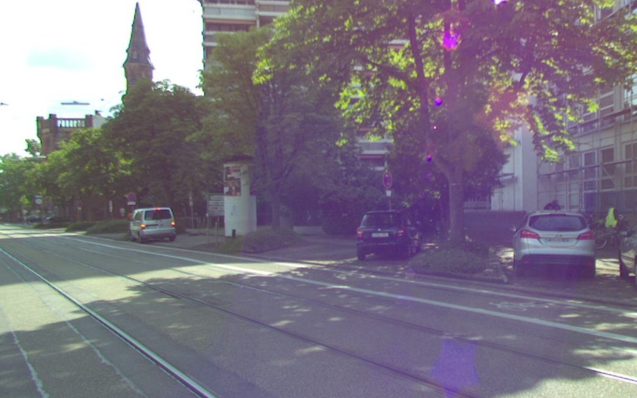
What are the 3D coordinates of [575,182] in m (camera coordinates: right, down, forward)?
(14.19, -0.93, 32.24)

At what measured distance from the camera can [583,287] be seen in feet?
36.3

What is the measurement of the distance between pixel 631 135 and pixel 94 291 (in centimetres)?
2118

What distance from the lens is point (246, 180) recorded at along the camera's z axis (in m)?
31.3

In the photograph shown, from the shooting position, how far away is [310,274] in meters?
15.1

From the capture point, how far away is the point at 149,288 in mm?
12884

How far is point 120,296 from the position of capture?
11504 millimetres

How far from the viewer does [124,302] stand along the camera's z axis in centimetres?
1053

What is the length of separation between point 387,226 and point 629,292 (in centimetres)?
866

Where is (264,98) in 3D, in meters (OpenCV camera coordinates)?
(-2.32, -4.40, 28.28)

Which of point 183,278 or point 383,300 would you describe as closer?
point 383,300

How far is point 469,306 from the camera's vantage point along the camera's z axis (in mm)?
8997

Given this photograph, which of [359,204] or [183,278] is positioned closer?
[183,278]

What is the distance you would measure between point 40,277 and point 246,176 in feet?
52.6

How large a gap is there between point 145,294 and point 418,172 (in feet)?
48.6

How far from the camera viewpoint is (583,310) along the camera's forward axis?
8.37 meters

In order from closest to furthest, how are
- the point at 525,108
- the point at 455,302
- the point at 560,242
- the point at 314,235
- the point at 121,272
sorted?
the point at 455,302
the point at 560,242
the point at 121,272
the point at 525,108
the point at 314,235

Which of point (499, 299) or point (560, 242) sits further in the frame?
point (560, 242)

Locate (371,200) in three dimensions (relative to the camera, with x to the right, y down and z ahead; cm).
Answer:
(257, 7, 2941)

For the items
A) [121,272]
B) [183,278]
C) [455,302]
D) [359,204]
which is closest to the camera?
[455,302]

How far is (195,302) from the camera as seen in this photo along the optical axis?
1028 centimetres

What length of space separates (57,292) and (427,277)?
7442 millimetres

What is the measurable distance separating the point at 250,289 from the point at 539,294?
5.33 m
